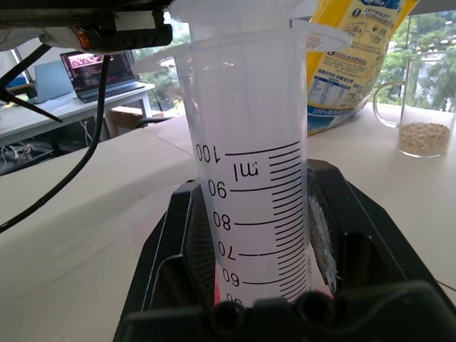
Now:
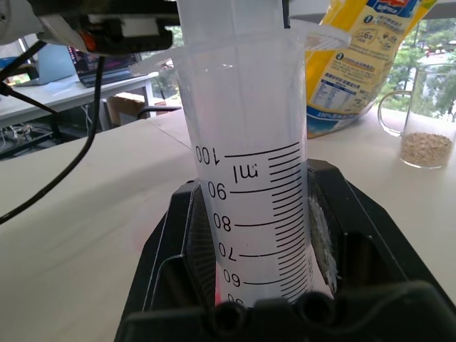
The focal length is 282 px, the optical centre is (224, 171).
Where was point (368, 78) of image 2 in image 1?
[360, 71]
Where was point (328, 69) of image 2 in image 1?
[320, 65]
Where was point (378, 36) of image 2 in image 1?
[368, 29]
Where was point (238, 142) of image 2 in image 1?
moved
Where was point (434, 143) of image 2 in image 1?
[432, 131]
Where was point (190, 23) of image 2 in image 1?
moved
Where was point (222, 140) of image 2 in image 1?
moved
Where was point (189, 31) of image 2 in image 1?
moved
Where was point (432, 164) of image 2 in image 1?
[431, 152]
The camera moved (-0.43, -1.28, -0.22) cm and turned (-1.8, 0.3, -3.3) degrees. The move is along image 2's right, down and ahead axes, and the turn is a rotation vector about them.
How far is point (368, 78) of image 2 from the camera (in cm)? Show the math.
In image 1: (360, 71)
Lens distortion: small
Corrected for the turn = (360, 71) rotated by (1.8, -0.3, 3.3) degrees = (366, 69)
Parallax in y = 69 - 78 = -9 px, too small to triangulate
Depth: about 47.6 cm
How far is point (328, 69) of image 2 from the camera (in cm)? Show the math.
In image 1: (320, 65)
Lens distortion: small
Corrected for the turn = (320, 65) rotated by (1.8, -0.3, 3.3) degrees = (326, 61)
Parallax in y = 61 - 69 = -8 px, too small to triangulate
Depth: about 48.1 cm
